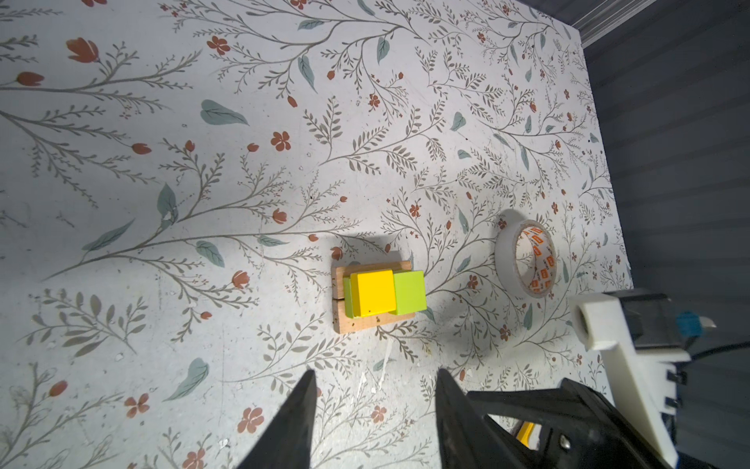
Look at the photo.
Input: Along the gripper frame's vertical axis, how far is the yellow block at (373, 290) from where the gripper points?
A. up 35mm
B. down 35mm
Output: B
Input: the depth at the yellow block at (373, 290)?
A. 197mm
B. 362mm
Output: A
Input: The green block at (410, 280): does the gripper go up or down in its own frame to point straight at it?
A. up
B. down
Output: B
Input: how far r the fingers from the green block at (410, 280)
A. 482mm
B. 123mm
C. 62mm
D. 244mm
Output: B
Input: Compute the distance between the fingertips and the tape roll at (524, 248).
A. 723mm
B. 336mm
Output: B
